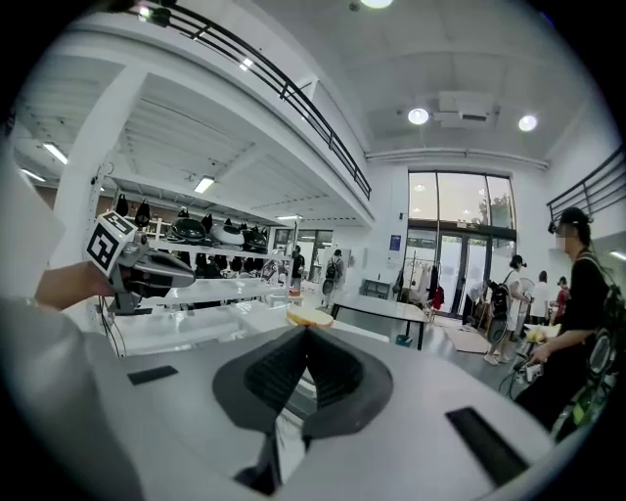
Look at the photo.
### Locate the bread and estimate the distance from the camera (cm).
column 309, row 318, 44 cm

